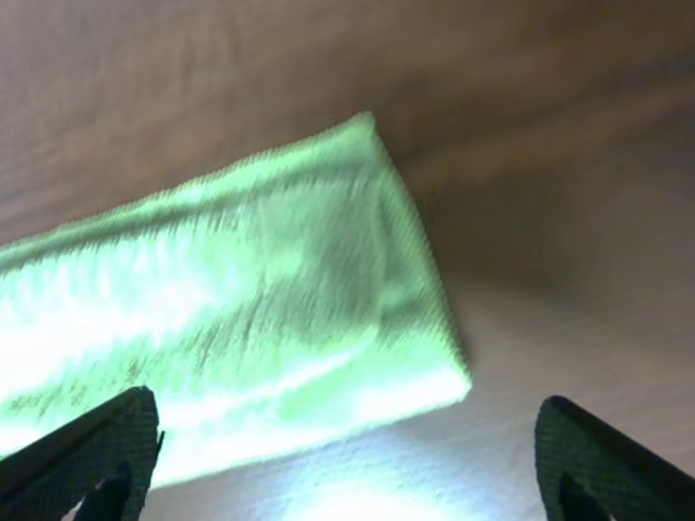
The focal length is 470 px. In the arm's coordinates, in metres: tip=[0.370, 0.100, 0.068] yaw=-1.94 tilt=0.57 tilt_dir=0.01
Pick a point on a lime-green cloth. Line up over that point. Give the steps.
Lime-green cloth: pixel (241, 294)
Spot straight below the gripper: (391, 380)
Offset right in the image ≈ -0.055 m
Offset up in the image ≈ 0.029 m
Image right, in the arm's axes = (cos(yaw), sin(yaw)) = (cos(-1.94), sin(-1.94)) = (-0.361, -0.933)
Image up, in the arm's axes = (-sin(yaw), cos(yaw)) = (0.933, -0.361)
Move = offset right · image right + offset up · image up = -0.055 · (-0.361, -0.933) + 0.029 · (0.933, -0.361) = (0.047, 0.041) m
Target = tip + move = (0.370, 0.100) + (0.047, 0.041) = (0.417, 0.141) m
Distance to move = √(0.047² + 0.041²) = 0.062 m
Lined up to begin with (within 0.02 m)? 0.062 ≥ 0.02, so no
